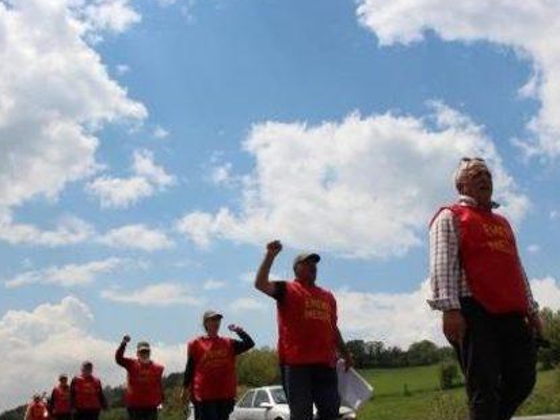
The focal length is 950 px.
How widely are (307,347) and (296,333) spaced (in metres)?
0.15

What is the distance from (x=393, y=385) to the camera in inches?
3014

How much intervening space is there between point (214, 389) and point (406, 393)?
196ft

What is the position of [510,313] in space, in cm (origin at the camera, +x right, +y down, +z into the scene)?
(136, 61, 552)

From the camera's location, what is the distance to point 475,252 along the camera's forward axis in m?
5.55

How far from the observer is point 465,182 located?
582 cm

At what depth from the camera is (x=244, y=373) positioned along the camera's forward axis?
258 feet

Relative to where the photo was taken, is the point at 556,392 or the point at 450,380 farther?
the point at 450,380

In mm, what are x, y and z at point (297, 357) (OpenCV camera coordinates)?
(149, 1244, 8008)

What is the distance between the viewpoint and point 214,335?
1137 centimetres

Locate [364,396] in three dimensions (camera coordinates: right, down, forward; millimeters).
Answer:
(777, 1726, 8723)

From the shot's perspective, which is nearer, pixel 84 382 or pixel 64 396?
pixel 84 382

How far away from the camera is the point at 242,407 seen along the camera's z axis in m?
24.6

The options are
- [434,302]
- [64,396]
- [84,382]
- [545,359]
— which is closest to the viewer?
[434,302]

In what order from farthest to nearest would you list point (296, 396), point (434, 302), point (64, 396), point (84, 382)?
point (64, 396), point (84, 382), point (296, 396), point (434, 302)

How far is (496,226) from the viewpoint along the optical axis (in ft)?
18.8

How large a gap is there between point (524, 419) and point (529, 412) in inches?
420

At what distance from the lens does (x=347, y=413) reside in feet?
69.3

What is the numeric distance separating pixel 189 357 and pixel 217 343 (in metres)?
0.38

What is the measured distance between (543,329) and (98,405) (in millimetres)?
13740

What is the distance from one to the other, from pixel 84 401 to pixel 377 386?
61510mm

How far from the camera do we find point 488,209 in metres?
5.82

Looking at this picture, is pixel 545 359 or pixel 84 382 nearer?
pixel 84 382
